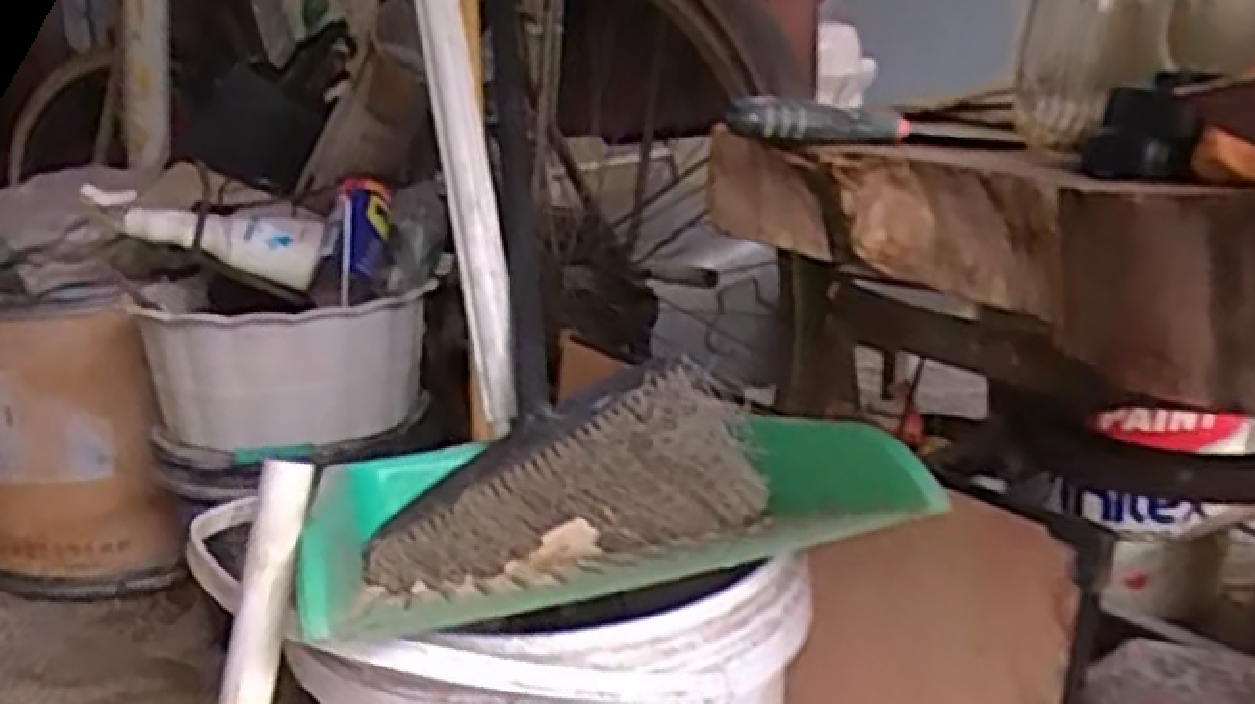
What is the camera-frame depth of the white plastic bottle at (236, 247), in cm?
121.4
